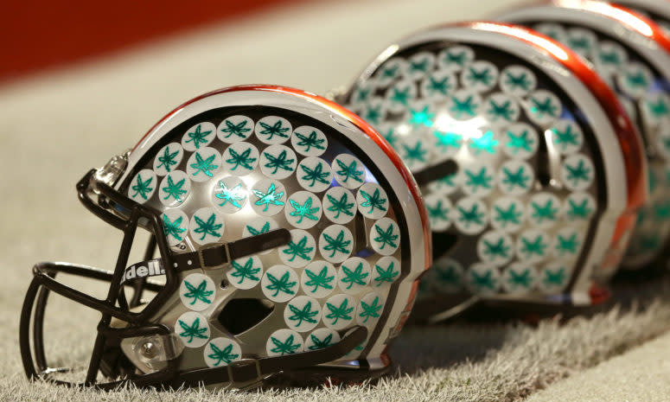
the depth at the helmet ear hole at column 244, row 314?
~105.9cm
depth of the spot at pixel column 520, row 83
~126.4cm
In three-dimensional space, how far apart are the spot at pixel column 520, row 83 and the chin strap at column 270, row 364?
~42.5cm
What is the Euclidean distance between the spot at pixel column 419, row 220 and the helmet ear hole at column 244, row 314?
~17.5cm
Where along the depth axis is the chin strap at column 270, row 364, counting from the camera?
~104.6cm
